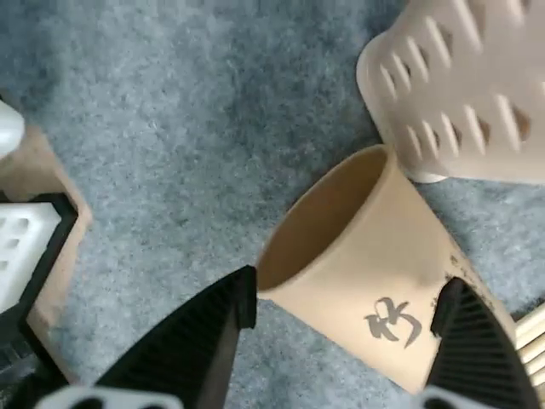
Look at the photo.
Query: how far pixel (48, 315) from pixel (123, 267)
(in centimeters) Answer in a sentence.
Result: It's about 4.4 cm.
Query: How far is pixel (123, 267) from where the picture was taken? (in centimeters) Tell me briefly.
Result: Looks like 18.7 cm.
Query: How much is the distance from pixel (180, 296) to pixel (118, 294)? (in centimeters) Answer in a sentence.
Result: I get 2.9 cm.
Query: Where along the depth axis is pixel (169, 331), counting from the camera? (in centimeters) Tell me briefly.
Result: Maybe 9.5 cm.
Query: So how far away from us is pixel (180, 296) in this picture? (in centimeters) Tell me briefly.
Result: 19.1 cm.
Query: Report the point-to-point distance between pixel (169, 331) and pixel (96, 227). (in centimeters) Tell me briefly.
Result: About 11.0 cm, straight-line.
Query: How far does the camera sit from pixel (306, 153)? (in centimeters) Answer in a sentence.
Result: It's roughly 18.1 cm from the lens.
